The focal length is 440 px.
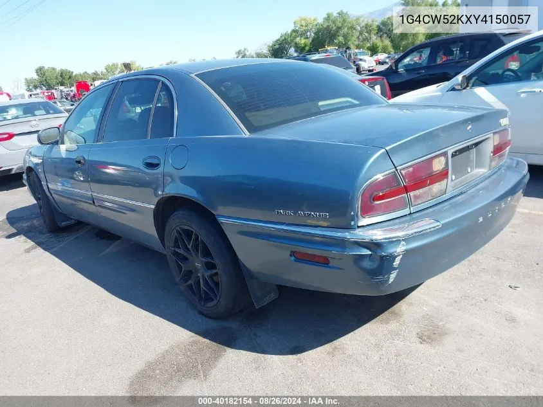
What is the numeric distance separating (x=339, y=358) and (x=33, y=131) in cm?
757

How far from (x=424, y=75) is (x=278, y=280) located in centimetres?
829

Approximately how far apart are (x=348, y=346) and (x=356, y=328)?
0.18m

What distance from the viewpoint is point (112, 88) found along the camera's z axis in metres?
3.85

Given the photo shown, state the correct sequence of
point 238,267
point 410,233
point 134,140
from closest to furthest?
point 410,233 < point 238,267 < point 134,140

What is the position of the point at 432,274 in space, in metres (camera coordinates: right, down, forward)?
(0.82, 0.37, 2.28)

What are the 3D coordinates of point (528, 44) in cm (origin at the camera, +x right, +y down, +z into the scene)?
(285, -177, 494)

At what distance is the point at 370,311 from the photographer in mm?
2878

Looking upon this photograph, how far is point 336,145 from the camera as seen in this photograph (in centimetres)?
218

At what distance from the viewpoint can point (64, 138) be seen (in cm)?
448

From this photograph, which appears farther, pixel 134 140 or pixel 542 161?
pixel 542 161

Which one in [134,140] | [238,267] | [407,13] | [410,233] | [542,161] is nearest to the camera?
[410,233]

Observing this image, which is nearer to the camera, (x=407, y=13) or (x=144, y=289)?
(x=144, y=289)

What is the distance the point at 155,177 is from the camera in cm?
300

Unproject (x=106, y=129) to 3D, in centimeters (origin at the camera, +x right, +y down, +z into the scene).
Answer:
(-139, -62, 374)

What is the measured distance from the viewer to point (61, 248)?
15.7 ft

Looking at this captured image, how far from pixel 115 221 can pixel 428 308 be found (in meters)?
2.55

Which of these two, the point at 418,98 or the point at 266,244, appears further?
the point at 418,98

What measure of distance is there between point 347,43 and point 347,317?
75459mm

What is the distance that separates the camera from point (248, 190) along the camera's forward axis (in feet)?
7.81

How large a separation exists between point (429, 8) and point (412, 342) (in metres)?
55.8

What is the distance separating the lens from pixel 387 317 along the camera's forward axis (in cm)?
279

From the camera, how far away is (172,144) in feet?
9.57
